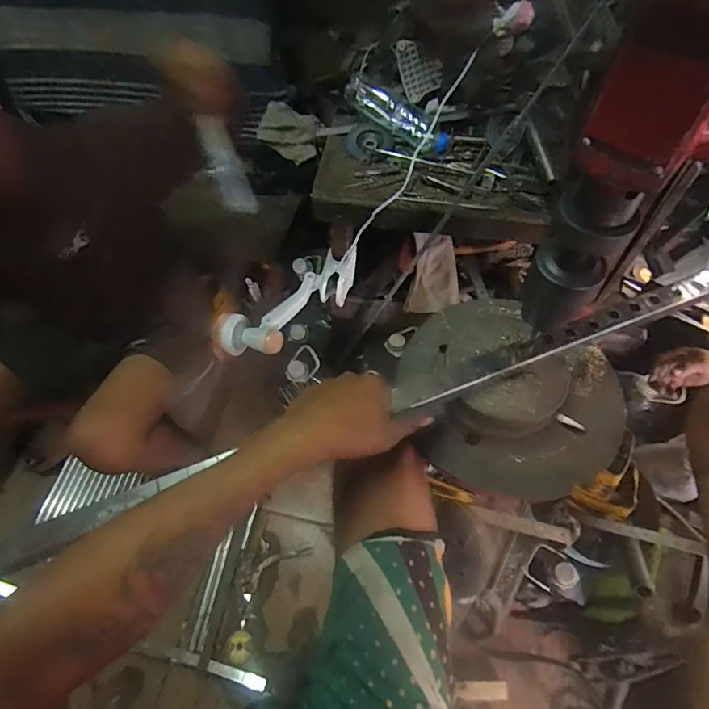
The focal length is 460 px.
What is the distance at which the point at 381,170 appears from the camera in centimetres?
89.5

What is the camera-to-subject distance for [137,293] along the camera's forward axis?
3.635 ft

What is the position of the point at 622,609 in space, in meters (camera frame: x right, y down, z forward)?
(0.520, 0.495, 0.895)

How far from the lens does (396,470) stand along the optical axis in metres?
0.47

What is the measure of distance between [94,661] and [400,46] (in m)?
1.08

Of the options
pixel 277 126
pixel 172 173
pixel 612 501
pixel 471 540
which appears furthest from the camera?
pixel 277 126

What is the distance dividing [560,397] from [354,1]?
1.58 metres

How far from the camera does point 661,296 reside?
1.631 ft

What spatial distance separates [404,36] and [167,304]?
2.683 feet

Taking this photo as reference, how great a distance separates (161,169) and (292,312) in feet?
1.37

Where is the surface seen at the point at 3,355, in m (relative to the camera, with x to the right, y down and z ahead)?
(-0.811, 0.003, 1.066)

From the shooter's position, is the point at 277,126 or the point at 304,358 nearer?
the point at 304,358

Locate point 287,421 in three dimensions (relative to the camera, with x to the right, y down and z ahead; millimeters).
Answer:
(-54, 54, 370)

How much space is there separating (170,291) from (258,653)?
37.21 inches

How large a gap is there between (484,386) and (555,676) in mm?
1104

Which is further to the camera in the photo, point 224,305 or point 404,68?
point 224,305

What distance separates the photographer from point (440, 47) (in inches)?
35.01

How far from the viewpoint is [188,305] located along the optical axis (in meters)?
1.24

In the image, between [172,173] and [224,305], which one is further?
[224,305]

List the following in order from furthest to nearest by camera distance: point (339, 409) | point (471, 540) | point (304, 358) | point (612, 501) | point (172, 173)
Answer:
point (304, 358), point (172, 173), point (612, 501), point (471, 540), point (339, 409)

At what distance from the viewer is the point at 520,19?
935 mm

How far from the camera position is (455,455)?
490mm

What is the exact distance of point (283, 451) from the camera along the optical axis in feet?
1.17
